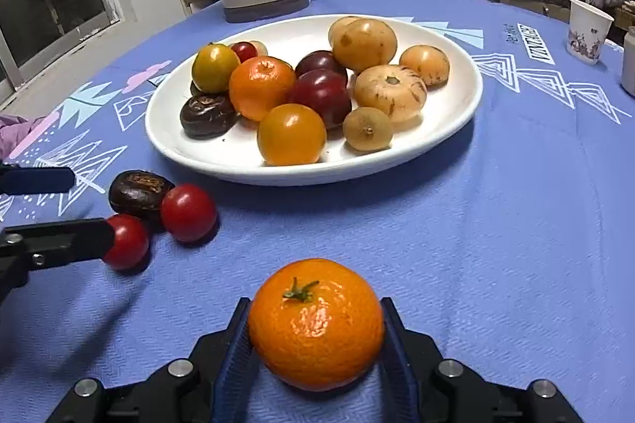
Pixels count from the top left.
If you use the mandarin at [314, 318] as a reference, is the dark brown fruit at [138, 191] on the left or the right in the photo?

left

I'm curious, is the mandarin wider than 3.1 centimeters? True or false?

true

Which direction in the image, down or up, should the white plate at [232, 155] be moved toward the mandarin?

down

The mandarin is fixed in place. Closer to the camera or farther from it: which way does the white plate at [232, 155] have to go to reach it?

closer

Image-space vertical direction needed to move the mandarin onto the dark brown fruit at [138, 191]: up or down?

up

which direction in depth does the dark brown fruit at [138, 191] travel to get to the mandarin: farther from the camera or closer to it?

closer

